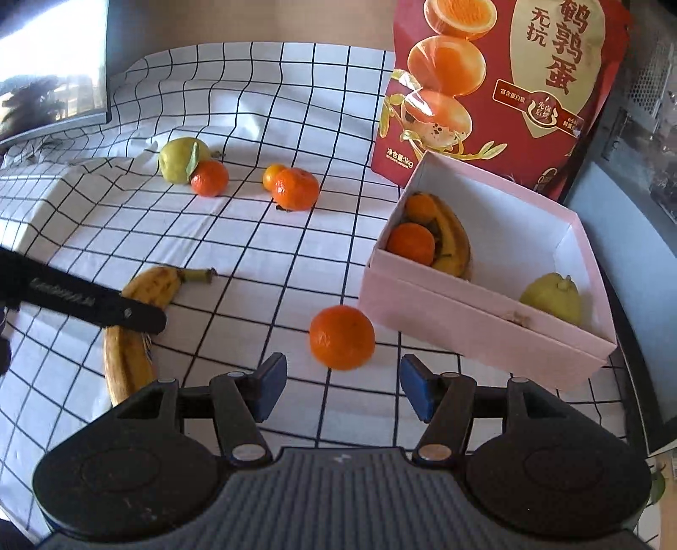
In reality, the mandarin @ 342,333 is 0.041 meters wide.
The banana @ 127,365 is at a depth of 0.159 meters.
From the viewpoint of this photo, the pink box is 0.327 meters away.
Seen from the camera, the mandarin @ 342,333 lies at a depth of 0.190 meters.
